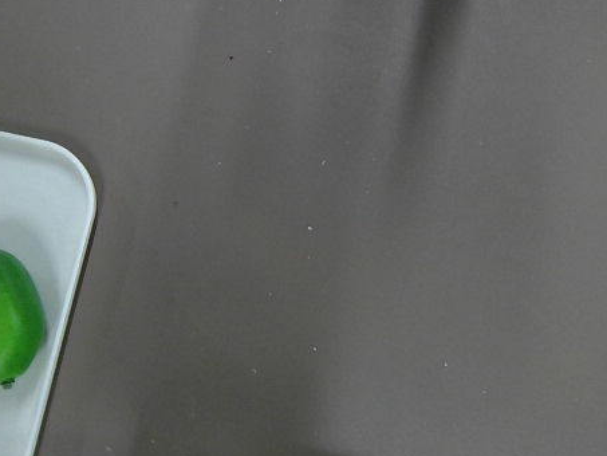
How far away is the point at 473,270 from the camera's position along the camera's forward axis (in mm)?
330

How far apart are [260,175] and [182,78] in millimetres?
70

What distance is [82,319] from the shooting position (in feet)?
1.118

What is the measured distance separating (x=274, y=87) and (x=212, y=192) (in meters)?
0.067

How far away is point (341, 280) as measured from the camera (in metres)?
0.334

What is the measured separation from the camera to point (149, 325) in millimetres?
339

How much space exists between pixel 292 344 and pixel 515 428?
12.4 centimetres

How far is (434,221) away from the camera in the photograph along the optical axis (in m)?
0.333

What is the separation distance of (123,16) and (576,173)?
0.266 m

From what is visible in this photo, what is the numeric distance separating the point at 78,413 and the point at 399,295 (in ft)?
0.594

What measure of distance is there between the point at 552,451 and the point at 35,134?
32.5 centimetres

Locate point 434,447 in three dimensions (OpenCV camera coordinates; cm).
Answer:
(6.9, 11.4, 32.7)

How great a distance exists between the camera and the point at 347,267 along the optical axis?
33.4 centimetres

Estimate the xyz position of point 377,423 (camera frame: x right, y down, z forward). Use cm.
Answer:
(3.9, 10.2, 33.0)

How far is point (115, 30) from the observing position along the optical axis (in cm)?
34.7

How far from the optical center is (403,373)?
0.330 metres

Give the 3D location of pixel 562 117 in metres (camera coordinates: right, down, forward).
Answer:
(0.142, -0.061, 0.331)

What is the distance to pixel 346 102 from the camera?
33.8 centimetres
